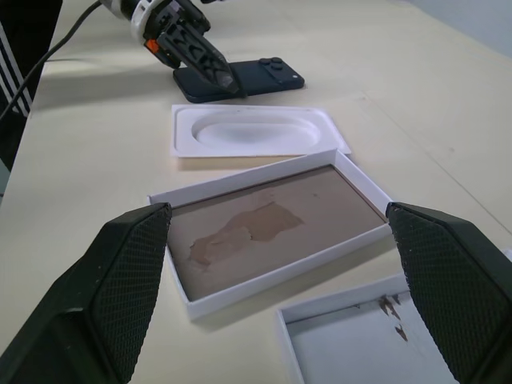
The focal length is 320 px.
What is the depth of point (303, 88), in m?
0.406
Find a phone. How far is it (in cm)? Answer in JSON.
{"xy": [260, 76], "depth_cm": 41.2}
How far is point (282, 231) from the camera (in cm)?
23.8
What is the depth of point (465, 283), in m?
0.066
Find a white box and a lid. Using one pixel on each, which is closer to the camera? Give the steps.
White box: at (193, 194), depth: about 25.2 cm
Lid: at (206, 131), depth: about 32.5 cm
Depths: 25.2 < 32.5
Answer: white box
